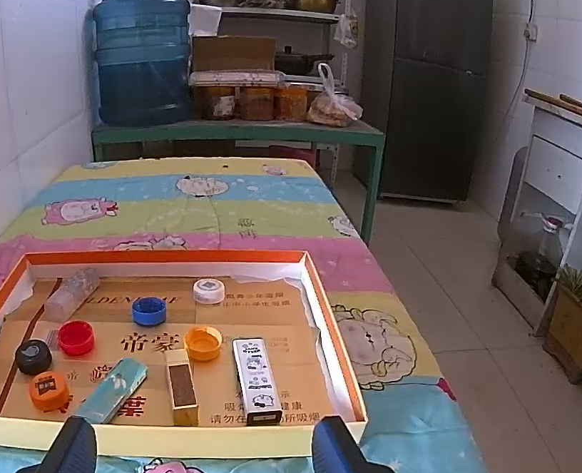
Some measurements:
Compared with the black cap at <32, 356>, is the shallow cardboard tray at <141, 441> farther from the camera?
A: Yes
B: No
B: No

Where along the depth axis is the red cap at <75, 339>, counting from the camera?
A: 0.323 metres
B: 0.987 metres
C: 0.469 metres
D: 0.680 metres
A: 0.323 metres

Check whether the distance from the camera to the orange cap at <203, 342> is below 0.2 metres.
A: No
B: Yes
A: No

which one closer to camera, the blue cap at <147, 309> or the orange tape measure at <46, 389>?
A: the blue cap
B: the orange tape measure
B: the orange tape measure

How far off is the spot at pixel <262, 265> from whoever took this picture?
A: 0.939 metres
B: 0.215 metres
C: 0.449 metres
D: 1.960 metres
C: 0.449 metres

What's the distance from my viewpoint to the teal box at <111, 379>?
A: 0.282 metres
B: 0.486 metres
A: 0.282 metres

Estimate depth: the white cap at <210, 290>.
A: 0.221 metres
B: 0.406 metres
B: 0.406 metres

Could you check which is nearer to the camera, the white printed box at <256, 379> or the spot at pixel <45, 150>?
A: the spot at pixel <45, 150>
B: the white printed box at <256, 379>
B: the white printed box at <256, 379>

